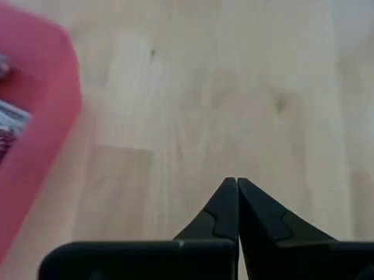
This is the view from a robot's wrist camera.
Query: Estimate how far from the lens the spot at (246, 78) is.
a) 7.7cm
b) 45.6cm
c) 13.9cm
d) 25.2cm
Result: d) 25.2cm
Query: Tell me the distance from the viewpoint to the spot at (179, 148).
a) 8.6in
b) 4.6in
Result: a) 8.6in
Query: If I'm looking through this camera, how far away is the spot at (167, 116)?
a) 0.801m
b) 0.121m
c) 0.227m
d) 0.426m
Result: c) 0.227m
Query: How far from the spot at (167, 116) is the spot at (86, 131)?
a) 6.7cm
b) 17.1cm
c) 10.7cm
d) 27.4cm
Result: a) 6.7cm
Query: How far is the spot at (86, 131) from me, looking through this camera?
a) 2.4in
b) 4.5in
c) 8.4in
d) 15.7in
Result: c) 8.4in
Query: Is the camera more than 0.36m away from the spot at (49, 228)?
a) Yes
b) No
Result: b) No
